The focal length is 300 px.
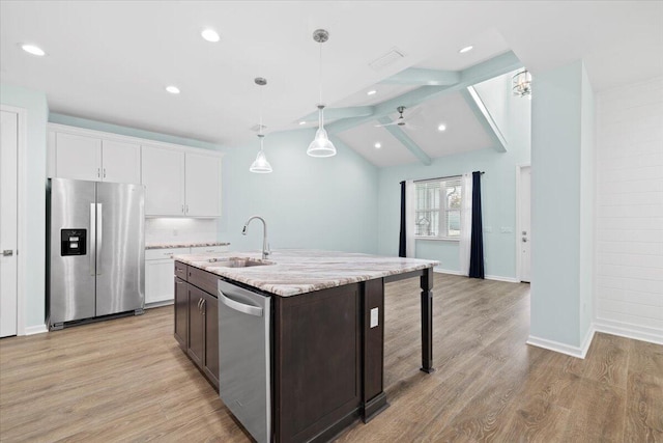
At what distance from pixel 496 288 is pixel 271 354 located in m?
5.28

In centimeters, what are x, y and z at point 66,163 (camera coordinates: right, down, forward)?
(-326, -72, 368)

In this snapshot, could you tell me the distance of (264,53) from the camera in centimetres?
259

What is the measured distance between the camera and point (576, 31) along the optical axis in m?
2.28

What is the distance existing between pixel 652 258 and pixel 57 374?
564cm

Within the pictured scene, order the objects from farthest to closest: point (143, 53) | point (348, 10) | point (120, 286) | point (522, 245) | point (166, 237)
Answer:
point (522, 245), point (166, 237), point (120, 286), point (143, 53), point (348, 10)

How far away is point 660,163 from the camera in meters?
3.03

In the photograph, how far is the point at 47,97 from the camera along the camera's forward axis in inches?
135

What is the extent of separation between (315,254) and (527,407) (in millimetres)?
1928

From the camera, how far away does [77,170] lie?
148 inches

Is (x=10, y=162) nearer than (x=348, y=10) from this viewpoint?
No

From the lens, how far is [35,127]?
3.31 meters

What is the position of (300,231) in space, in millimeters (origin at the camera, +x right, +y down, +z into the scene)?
(-715, 242, 6980)

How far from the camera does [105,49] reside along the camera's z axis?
2.51 metres

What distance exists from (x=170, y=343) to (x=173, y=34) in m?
2.81

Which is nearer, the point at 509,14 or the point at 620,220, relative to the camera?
the point at 509,14

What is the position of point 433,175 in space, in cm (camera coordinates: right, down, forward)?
(258, -115, 754)

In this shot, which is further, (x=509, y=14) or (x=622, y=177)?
(x=622, y=177)

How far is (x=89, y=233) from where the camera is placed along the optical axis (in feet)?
11.9

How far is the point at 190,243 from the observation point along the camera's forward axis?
4918 millimetres

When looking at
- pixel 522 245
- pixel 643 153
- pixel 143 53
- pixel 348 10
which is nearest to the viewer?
pixel 348 10

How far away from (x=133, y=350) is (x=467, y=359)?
123 inches

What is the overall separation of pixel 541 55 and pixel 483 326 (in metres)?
2.83
